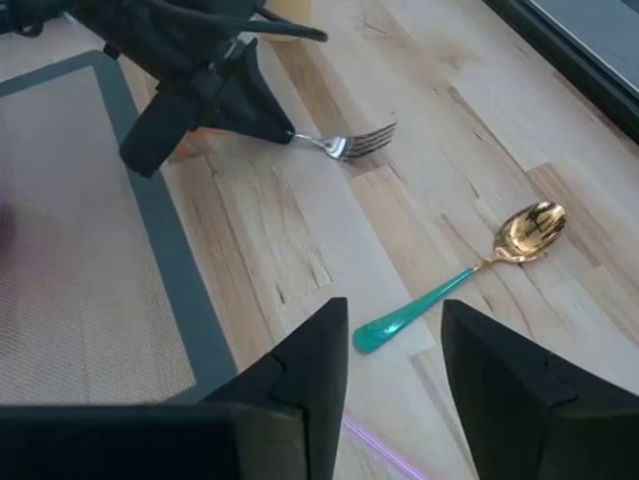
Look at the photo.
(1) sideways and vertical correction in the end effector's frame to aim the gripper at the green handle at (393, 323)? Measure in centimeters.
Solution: Right 1.4 centimeters; down 9.1 centimeters
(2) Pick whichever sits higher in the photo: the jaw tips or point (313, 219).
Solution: Point (313, 219)
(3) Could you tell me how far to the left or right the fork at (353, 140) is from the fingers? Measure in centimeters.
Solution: Left 1.3 centimeters
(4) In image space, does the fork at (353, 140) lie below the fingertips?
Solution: No
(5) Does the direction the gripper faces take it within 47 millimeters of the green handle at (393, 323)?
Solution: No
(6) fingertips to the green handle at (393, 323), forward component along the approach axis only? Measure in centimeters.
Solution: 14.7 centimeters
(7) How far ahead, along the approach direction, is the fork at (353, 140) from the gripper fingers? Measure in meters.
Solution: 0.273 meters
